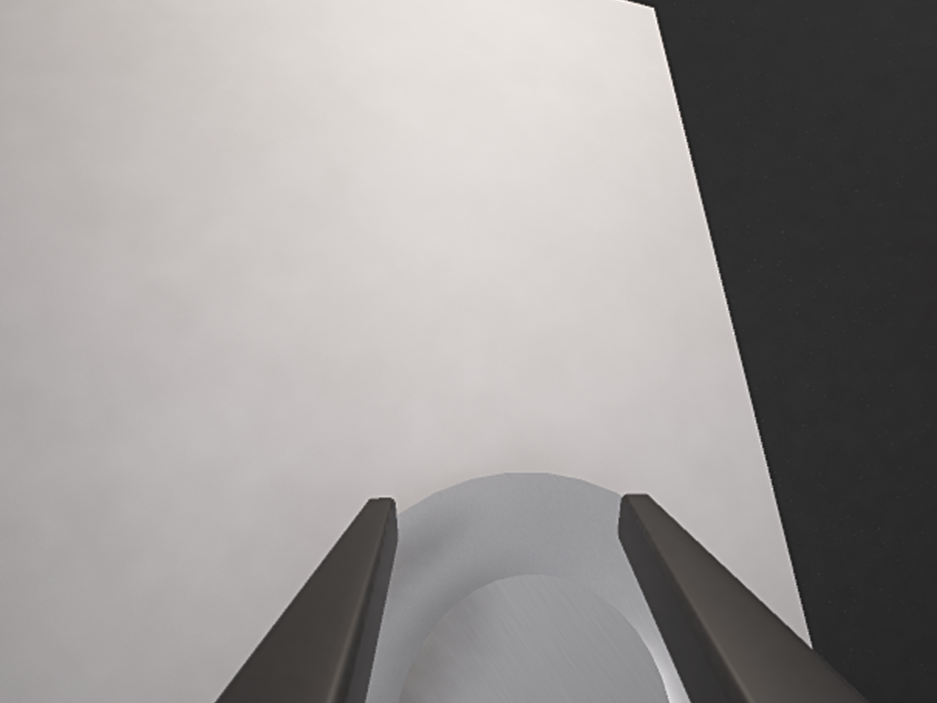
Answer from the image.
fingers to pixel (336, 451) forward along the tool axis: 4.1 inches
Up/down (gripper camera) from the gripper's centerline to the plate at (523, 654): Down
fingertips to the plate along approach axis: 2.1 inches
